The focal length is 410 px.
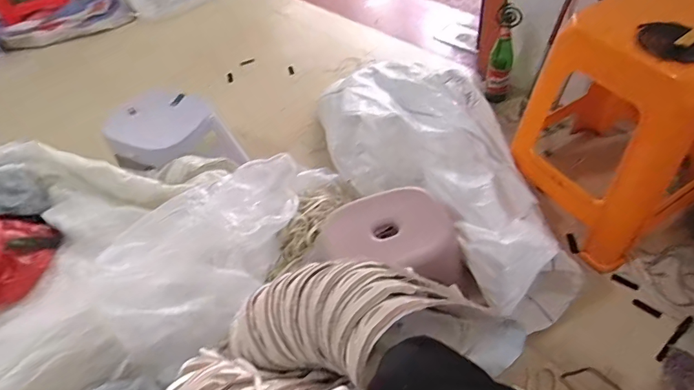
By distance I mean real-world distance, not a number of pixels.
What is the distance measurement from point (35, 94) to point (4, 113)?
0.472 feet

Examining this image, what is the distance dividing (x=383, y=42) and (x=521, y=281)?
1.218 m

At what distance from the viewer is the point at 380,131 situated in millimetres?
1058

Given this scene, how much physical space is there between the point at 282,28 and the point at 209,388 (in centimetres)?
171.4

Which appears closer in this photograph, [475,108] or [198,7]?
[475,108]

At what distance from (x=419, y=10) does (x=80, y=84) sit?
1.637 metres

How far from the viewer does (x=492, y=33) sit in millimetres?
1306

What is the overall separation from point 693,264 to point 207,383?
42.31 inches

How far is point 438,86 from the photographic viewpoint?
3.657ft

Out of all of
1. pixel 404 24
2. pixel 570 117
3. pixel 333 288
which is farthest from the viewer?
pixel 404 24

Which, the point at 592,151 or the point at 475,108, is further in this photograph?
the point at 592,151

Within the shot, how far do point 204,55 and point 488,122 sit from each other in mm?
1489

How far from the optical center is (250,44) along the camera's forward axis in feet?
6.496

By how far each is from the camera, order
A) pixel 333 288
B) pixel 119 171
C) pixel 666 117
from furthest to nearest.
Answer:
1. pixel 119 171
2. pixel 666 117
3. pixel 333 288

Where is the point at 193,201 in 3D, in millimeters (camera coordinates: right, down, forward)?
(-314, 14, 879)

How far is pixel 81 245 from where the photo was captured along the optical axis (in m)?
0.967

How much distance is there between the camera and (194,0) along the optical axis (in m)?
2.086

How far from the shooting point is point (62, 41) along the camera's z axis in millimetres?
2135

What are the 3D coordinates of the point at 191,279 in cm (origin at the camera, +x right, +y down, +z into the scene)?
(-28.4, 15.6, 78.8)

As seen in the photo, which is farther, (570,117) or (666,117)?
(570,117)

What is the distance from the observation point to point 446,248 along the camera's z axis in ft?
2.874

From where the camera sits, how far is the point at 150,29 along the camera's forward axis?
2.067m

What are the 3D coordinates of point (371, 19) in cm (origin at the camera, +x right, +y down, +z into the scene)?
(15.1, -101.1, 235.7)
